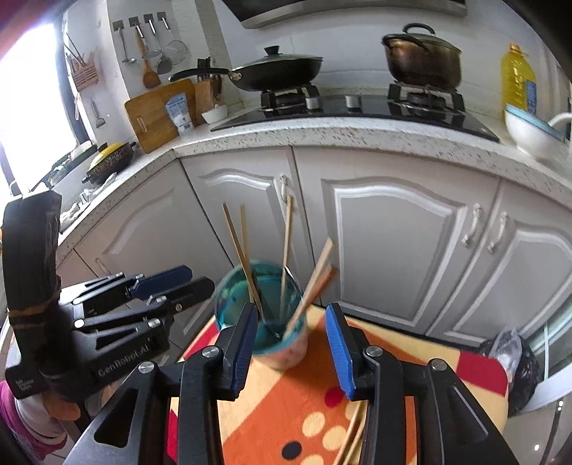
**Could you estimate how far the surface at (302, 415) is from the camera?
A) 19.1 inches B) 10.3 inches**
B)

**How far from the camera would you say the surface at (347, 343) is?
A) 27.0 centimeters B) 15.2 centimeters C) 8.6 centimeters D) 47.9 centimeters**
C)

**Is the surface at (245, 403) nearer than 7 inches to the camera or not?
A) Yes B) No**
B)

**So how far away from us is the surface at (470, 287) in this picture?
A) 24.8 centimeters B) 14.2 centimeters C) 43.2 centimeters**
C)

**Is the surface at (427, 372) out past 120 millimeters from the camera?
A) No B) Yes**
A)

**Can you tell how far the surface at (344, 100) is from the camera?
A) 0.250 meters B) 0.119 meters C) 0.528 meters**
C)

